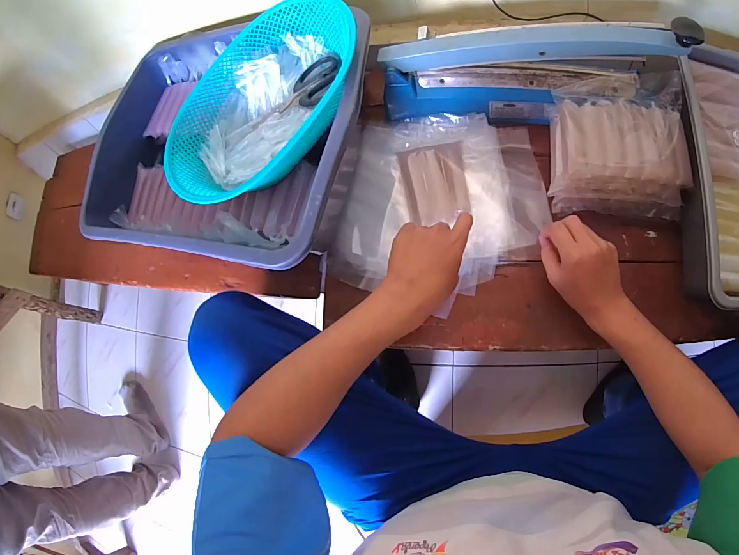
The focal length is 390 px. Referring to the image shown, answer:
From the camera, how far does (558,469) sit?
1.423ft

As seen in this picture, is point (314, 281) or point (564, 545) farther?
point (314, 281)

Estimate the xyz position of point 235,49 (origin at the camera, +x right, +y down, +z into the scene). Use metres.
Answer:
(-0.215, -0.320, 0.480)

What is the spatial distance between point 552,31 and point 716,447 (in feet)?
1.671

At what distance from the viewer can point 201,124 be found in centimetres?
50.7

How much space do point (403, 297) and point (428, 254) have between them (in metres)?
0.055

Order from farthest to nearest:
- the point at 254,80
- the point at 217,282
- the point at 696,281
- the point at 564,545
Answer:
the point at 217,282, the point at 254,80, the point at 696,281, the point at 564,545

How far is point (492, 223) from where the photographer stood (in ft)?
1.612

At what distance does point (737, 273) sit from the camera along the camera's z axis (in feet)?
1.150

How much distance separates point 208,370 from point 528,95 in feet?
1.723

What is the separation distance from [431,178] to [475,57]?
0.561 feet

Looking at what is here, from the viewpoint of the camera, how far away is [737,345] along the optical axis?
0.366m

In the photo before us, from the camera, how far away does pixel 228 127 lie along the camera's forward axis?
1.733 ft

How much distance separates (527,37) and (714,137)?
30.1 cm

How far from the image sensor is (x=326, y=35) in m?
0.474

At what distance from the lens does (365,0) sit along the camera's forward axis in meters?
0.507

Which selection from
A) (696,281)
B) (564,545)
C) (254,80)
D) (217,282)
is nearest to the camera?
(564,545)

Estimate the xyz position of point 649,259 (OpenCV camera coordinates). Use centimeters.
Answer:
(38.0, -2.1, 43.8)

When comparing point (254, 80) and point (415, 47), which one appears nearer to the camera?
point (415, 47)

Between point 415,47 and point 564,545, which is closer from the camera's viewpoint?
point 564,545

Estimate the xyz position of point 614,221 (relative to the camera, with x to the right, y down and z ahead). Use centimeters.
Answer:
(33.3, -7.6, 45.8)

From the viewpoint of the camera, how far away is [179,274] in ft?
2.061

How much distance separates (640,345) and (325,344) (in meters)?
0.327
